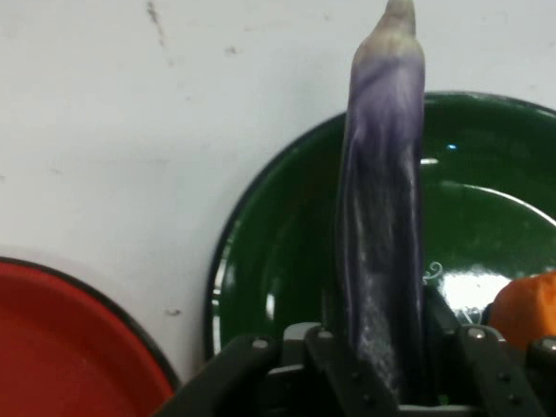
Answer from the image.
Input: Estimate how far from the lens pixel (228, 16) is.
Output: Looks like 351mm.
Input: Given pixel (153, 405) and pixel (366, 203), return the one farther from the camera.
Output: That would be pixel (153, 405).
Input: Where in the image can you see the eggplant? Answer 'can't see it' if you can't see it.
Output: (383, 206)
